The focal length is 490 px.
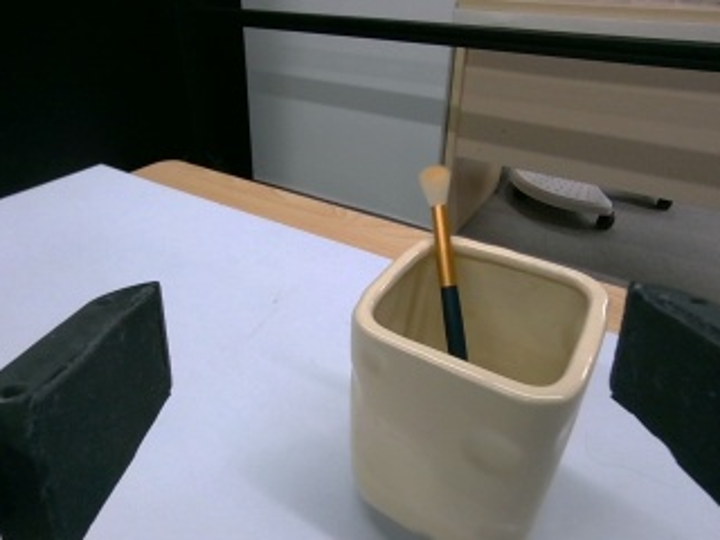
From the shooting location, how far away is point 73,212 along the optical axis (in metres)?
0.476

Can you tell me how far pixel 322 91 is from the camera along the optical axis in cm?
157.6

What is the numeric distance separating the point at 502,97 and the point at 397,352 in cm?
131.0

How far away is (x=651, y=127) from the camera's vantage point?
1167 mm

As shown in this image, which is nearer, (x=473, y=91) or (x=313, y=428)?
(x=313, y=428)

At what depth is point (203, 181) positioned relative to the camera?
0.590 meters

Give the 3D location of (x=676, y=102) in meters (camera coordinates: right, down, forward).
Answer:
(0.713, -0.379, 1.114)

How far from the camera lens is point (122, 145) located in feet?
4.742

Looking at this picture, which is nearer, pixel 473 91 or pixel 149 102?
pixel 473 91

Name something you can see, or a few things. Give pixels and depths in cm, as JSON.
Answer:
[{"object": "brush", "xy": [446, 271], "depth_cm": 21.0}, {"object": "glossy cream square ceramic cup", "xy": [469, 394], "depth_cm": 15.3}]

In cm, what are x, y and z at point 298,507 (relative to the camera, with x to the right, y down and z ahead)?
(-2.9, 11.0, 22.5)

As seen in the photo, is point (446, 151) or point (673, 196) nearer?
point (673, 196)

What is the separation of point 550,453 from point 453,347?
59mm

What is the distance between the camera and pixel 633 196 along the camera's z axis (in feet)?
6.393

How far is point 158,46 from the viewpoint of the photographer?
1.423 metres

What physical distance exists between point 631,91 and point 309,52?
3.040ft

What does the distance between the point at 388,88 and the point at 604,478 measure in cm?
137.3

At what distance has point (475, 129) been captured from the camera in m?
1.401
